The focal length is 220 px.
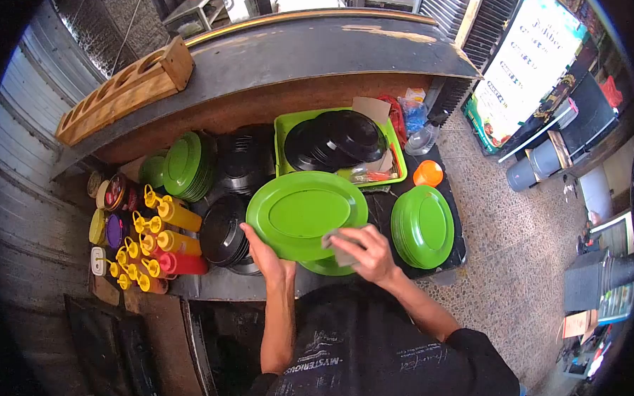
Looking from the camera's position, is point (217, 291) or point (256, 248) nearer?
point (256, 248)

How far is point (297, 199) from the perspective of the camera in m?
0.402

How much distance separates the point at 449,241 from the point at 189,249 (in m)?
0.764

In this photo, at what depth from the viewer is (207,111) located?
0.633 metres

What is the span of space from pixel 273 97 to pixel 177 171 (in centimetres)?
40.2

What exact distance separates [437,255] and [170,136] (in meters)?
0.979

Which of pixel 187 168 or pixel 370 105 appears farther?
pixel 370 105

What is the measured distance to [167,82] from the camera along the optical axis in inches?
14.28

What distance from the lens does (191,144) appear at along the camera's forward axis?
24.90 inches

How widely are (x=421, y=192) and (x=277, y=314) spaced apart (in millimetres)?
517

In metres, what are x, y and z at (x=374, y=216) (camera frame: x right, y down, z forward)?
(0.177, 0.058, 0.650)

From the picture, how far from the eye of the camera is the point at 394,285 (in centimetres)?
39.1

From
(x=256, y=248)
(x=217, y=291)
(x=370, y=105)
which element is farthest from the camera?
(x=370, y=105)

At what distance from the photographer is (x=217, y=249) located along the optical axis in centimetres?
56.8

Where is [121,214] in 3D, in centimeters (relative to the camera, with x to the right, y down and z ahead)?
(-67.4, 5.9, 51.7)

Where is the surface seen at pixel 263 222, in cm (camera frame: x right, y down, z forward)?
(-10.0, 4.6, 39.9)

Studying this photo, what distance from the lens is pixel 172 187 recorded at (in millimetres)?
607

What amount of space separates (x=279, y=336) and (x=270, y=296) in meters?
0.092

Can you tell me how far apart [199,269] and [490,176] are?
7.055 ft

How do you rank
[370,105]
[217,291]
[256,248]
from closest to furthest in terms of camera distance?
[256,248] < [217,291] < [370,105]

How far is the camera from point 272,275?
1.202ft

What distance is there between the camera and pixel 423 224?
0.553 m
